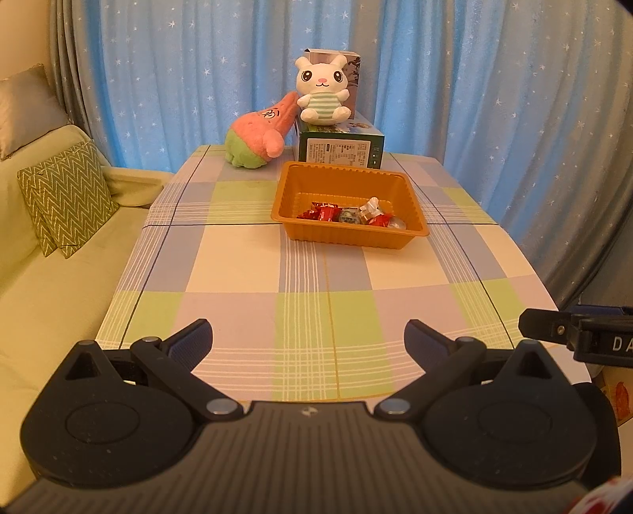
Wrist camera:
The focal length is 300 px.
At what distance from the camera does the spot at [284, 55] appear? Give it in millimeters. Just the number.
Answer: 842
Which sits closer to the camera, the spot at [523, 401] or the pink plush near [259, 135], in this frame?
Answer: spot at [523, 401]
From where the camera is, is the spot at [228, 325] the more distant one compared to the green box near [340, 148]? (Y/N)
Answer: N.
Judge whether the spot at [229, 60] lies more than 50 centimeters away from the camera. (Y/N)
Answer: Y.
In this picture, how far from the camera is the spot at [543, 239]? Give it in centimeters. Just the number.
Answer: 101.8
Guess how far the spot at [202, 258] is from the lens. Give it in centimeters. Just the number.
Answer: 48.3
